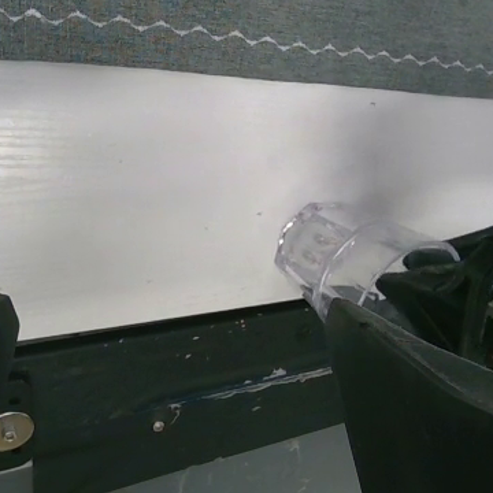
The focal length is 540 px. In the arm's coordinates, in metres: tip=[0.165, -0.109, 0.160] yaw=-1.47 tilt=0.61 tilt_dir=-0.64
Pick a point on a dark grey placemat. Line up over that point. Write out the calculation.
Dark grey placemat: at (470, 4)
Spot straight below the gripper: (54, 158)
Error right in the picture ~ 0.278 m
Error up in the picture ~ 0.069 m
Picture right, in the arm's axes = (cos(yaw), sin(yaw)) = (cos(-1.47), sin(-1.47)) = (0.101, -0.995)
Picture up, in the arm's axes = (-sin(yaw), cos(yaw)) = (0.995, 0.101)
Move = error right * picture right + error up * picture up = 0.278 * (0.101, -0.995) + 0.069 * (0.995, 0.101) = (0.097, -0.270) m
Goal = tip + move = (0.165, -0.109) + (0.097, -0.270) = (0.262, -0.379) m
Length of the move = sqrt(0.097**2 + (-0.270)**2) = 0.287 m
Lined up before moving (within 0.02 m)? 0.287 >= 0.02, so no
